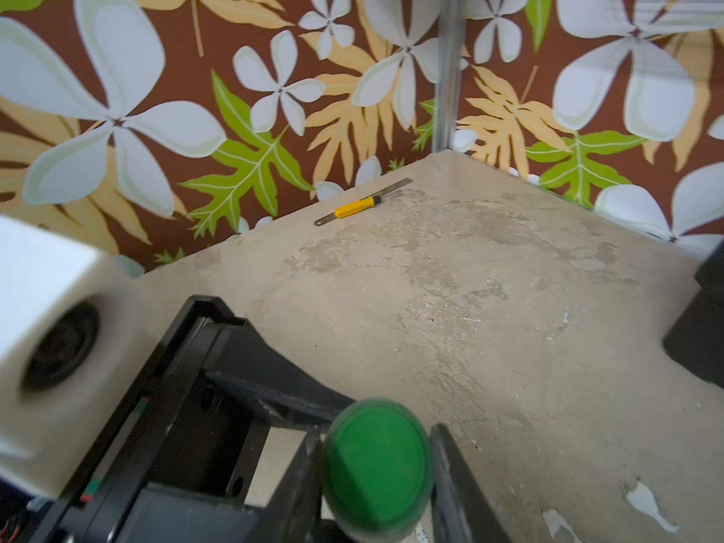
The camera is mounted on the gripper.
**Tell me which of point (409, 452) and point (520, 400) sits nearer to the lens.**
point (409, 452)

**Which object has the greater depth, point (529, 339) or point (573, 87)?**
point (573, 87)

**Based on this photo, what's the distance between point (409, 452) and point (585, 322), in millimetres? A rough figure will do.**
357

**Distance between point (520, 400) and point (573, 87) please
Use millimetres. A rough figure will do.**
475

